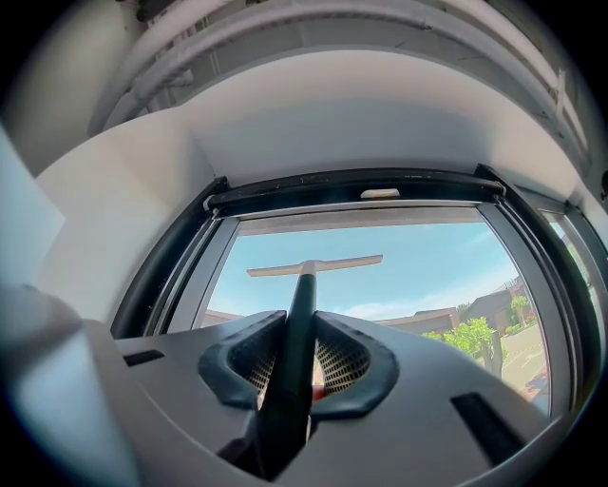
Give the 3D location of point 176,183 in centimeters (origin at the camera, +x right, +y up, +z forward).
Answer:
(-31.5, 14.7, 28.2)

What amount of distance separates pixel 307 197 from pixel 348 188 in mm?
83

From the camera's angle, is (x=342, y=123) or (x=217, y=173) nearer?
(x=342, y=123)

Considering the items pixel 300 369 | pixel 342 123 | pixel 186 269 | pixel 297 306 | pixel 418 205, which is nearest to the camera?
pixel 300 369

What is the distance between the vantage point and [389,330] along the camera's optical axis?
6.6cm

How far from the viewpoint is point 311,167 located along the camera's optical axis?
0.39 meters

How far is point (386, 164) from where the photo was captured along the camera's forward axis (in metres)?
0.35

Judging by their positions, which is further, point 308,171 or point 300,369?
point 308,171

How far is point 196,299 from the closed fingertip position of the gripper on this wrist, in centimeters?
26.0

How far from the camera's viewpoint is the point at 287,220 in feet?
1.34

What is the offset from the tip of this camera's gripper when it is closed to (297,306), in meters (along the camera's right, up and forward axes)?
(0.005, 0.000, 0.002)

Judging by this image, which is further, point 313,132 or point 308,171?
point 308,171

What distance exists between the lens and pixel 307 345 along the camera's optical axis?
0.09 meters

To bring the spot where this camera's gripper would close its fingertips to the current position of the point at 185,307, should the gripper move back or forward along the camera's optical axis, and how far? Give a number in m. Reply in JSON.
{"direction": "forward", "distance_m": 0.112}

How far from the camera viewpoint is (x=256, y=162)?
383 mm

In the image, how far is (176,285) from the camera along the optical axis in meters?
0.21

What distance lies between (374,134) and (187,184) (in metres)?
0.51

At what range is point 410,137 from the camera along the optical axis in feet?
0.90

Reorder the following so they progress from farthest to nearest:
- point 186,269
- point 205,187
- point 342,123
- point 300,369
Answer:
point 205,187 → point 342,123 → point 186,269 → point 300,369

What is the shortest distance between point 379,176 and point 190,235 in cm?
43.2

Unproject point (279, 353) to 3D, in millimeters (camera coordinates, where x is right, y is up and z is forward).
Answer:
(-14, -77, 83)

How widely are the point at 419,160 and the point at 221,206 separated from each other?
563 mm

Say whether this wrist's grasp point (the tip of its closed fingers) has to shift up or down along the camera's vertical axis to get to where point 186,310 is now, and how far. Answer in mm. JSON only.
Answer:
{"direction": "down", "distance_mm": 82}

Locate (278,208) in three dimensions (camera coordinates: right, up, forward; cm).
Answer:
(-4.5, 6.7, 29.5)

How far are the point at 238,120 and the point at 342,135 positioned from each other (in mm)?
271

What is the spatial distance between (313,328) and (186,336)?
82 millimetres

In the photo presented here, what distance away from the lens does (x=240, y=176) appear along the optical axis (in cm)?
42.1
